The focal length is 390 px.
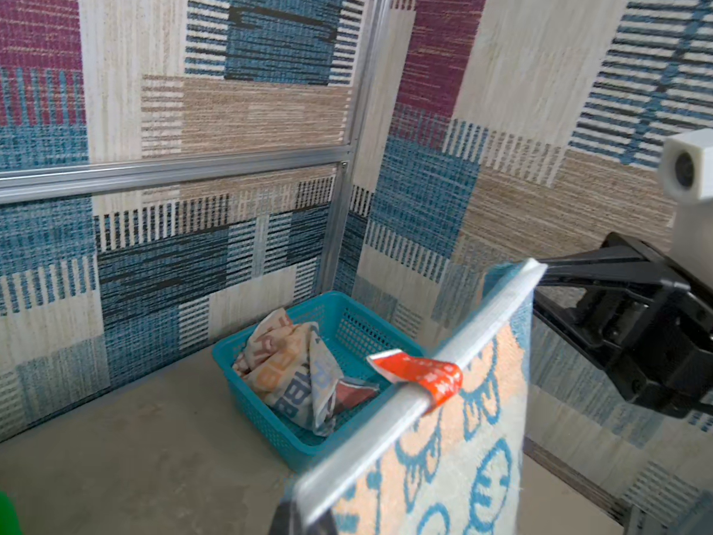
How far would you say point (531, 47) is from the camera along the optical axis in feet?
2.183

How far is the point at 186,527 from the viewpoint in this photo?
521 mm

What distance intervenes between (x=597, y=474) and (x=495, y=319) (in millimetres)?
791

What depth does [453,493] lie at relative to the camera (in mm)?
156

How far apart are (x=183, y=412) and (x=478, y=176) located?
0.670 m

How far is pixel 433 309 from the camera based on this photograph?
2.982ft

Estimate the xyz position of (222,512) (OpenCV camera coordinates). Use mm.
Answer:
(-194, 327, 552)

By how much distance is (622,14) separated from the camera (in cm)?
59.3

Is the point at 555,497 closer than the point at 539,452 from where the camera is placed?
Yes

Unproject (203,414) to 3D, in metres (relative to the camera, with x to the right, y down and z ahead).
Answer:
(-0.275, 0.243, 0.674)

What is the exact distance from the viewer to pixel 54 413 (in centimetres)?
61.1

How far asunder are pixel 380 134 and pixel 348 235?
250mm

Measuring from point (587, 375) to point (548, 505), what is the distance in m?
0.215

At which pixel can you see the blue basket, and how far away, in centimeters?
(348,317), 89.7 centimeters

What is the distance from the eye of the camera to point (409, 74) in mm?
800

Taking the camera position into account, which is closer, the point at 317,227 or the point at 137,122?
the point at 137,122

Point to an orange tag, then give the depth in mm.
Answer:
(421,374), 124 mm

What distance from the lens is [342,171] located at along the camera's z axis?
0.943 metres

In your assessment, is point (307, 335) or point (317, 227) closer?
point (307, 335)
